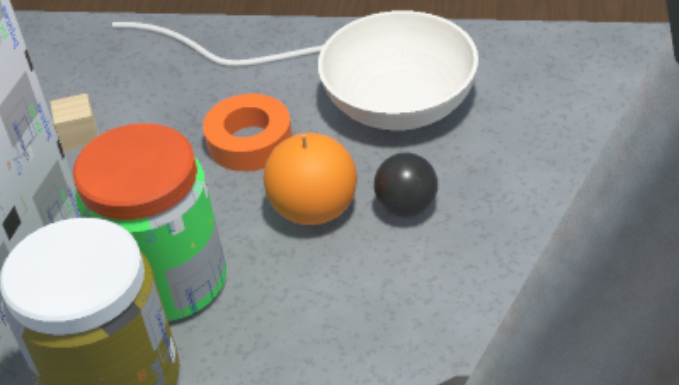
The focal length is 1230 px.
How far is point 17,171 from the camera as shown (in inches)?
29.52

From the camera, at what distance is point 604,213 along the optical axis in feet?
1.12

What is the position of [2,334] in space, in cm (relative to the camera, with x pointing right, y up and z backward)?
(-20.0, -8.5, -75.9)

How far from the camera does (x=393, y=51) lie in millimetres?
931

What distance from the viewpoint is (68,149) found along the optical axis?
0.90 m

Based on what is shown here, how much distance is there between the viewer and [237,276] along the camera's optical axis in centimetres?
80.3

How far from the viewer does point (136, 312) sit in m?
0.68

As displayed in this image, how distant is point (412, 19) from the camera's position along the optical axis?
922mm

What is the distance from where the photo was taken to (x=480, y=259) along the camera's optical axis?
0.79 m

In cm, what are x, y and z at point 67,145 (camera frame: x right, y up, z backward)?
(-19.1, 3.3, -90.1)
